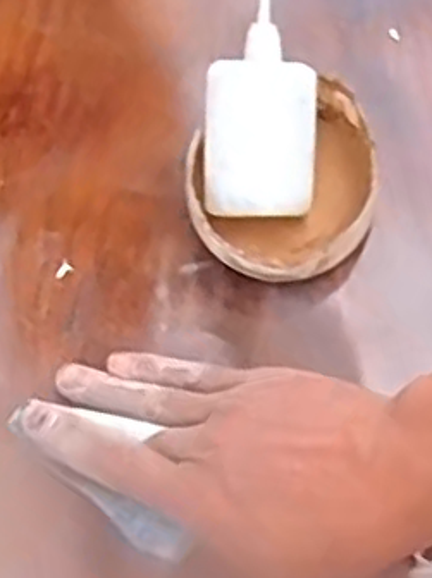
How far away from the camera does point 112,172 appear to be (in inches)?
20.41

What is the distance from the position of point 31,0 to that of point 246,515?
1.068 feet

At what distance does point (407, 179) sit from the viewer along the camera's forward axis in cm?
50.9

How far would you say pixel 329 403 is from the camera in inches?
16.09

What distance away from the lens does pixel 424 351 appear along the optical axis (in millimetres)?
476

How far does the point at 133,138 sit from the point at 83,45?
6.7 cm

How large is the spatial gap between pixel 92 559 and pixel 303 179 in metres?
0.200

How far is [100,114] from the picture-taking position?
0.534m

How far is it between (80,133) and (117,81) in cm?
3.7

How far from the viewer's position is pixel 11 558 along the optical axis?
1.461 feet

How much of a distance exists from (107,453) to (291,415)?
83mm

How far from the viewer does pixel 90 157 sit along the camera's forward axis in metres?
0.523

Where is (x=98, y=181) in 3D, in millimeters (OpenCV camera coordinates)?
(-59, -55, 518)

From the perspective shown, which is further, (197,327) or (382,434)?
(197,327)

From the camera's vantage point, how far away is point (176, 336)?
0.481 m

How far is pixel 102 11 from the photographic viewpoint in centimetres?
56.2

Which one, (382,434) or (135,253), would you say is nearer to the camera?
(382,434)

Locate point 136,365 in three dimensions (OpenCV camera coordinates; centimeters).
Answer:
(-3.6, 3.6, 46.8)

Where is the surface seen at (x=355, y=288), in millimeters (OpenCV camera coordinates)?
(68, 0, 487)

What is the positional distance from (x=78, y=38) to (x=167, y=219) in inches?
4.85
